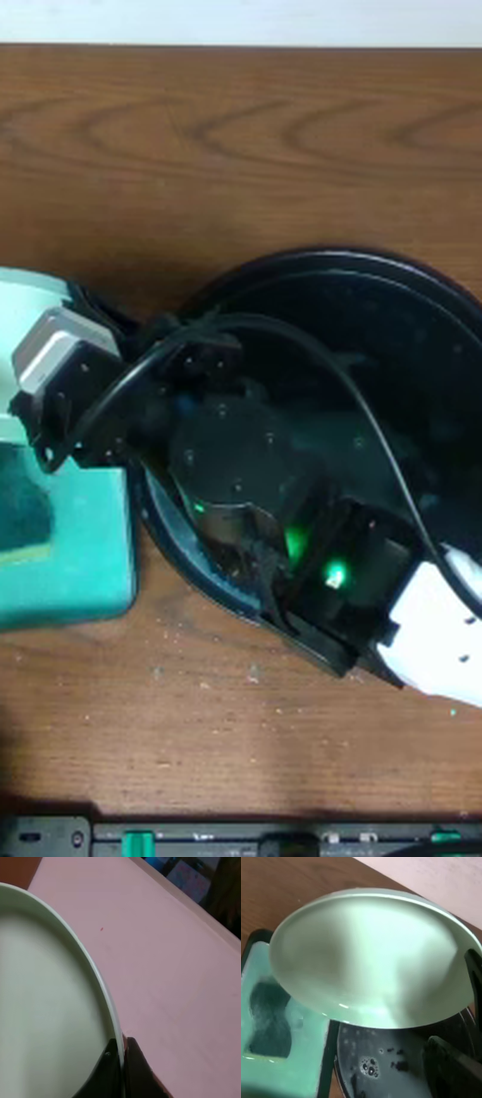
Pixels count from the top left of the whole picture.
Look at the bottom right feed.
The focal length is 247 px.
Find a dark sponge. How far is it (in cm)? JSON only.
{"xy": [270, 1018], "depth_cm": 41.2}
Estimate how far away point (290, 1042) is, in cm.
40.7
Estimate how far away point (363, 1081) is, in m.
0.428
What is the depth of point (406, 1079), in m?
0.460
